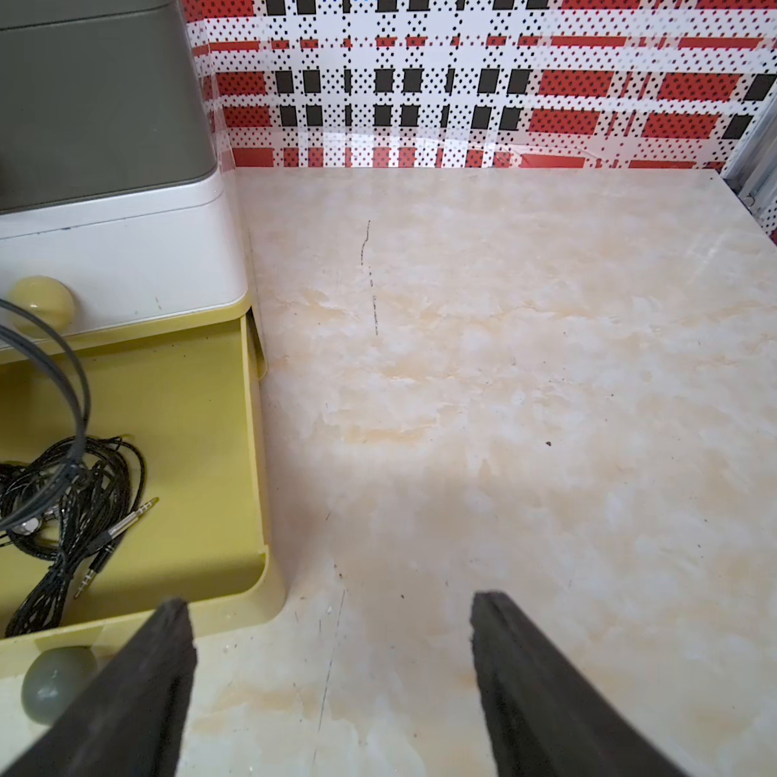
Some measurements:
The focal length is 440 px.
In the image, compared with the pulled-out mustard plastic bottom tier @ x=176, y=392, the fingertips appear lower.
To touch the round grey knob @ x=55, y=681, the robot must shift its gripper 11.7 centimetres to the left, 10.0 centimetres down and 4.8 centimetres forward.
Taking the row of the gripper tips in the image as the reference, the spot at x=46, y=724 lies below it.
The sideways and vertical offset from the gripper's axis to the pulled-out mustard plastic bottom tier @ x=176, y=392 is 11.1 centimetres to the left and 5.7 centimetres down.
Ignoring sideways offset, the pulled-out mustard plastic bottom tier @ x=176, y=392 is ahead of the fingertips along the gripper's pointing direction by 21.1 centimetres.
